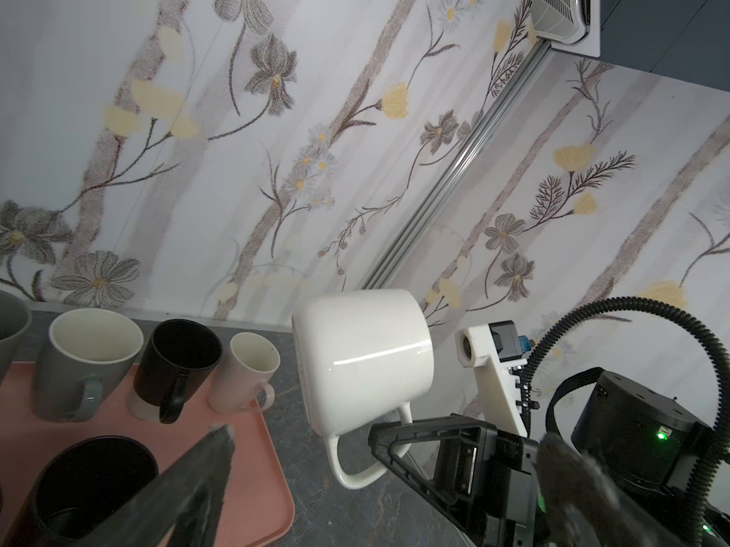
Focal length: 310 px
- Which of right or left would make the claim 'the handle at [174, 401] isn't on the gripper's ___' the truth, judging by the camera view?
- Right
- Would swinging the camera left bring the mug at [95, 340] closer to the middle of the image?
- Yes
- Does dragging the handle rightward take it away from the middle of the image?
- No
